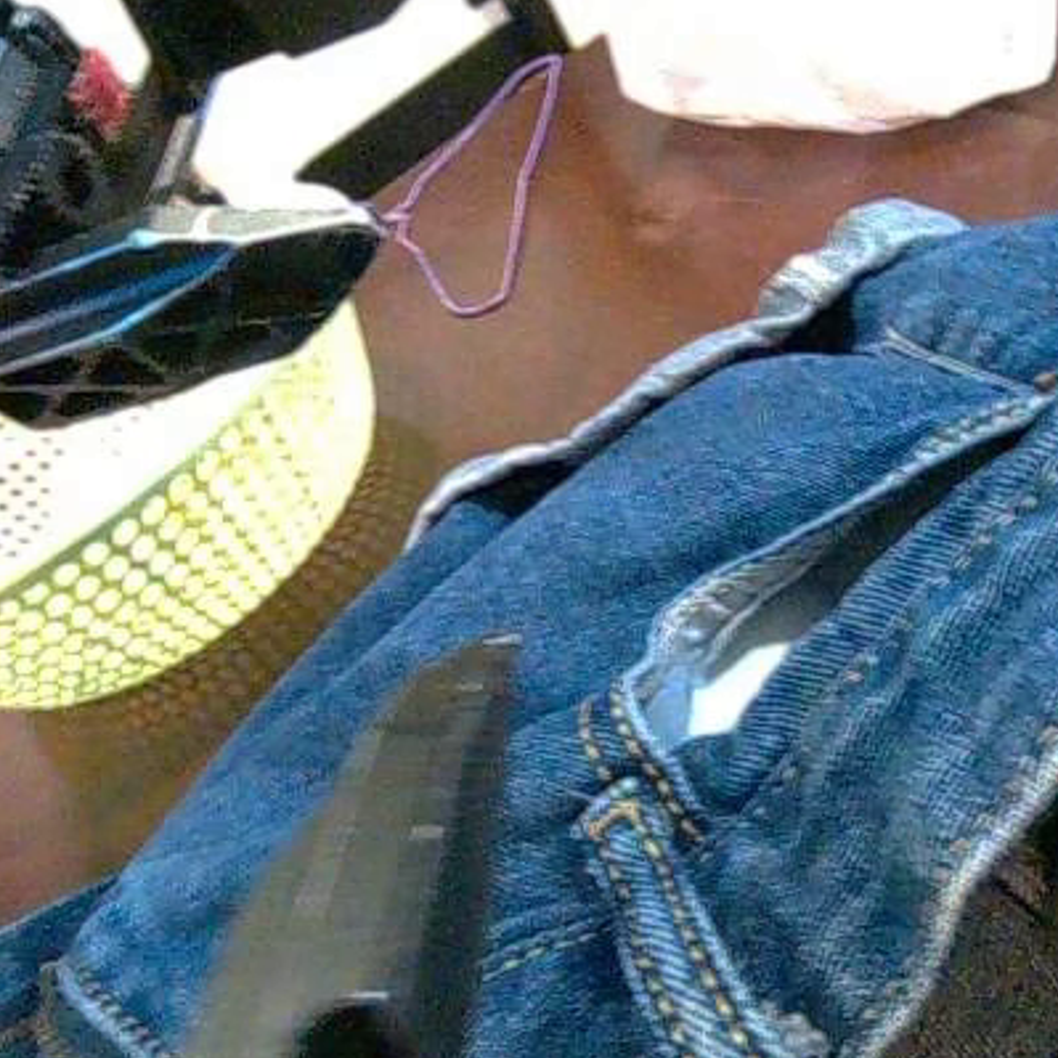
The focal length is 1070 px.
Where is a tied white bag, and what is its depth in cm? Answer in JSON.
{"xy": [852, 19], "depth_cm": 46.0}
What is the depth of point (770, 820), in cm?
10.6
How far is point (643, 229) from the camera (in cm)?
55.2
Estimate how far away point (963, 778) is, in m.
0.085
